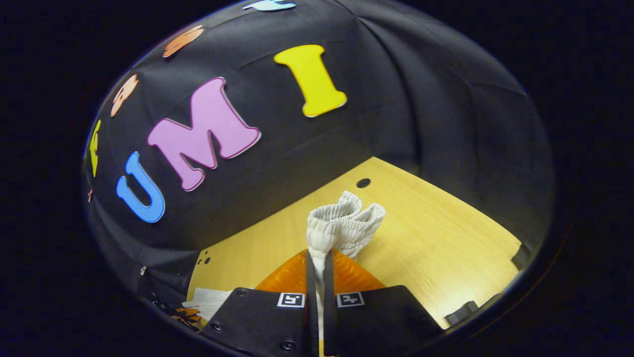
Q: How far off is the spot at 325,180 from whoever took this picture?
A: 18.5 inches.
